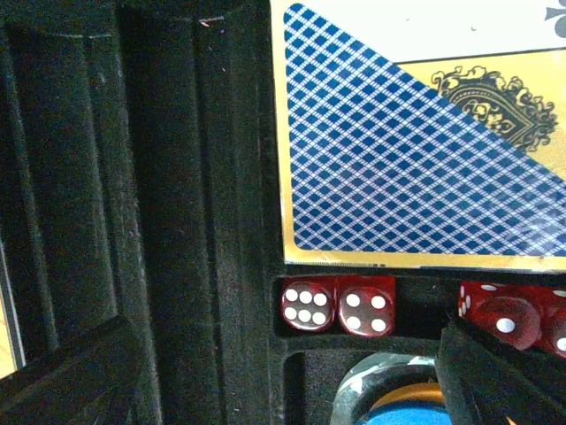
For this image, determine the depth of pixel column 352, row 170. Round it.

The distance between the lens and pixel column 352, row 170 is 8 centimetres.

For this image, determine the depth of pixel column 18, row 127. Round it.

The distance between the lens and pixel column 18, row 127 is 12 centimetres.

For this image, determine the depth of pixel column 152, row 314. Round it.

The distance between the lens and pixel column 152, row 314 is 12 centimetres.

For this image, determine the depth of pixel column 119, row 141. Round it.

The distance between the lens and pixel column 119, row 141 is 13 centimetres.

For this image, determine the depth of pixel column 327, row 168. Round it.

The distance between the lens and pixel column 327, row 168 is 8 centimetres.

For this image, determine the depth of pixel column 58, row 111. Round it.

The distance between the lens and pixel column 58, row 111 is 12 centimetres.

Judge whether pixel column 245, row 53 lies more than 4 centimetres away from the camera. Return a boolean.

True

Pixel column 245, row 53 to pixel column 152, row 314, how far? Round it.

Going straight from pixel column 245, row 53 to pixel column 152, row 314 covers 9 centimetres.

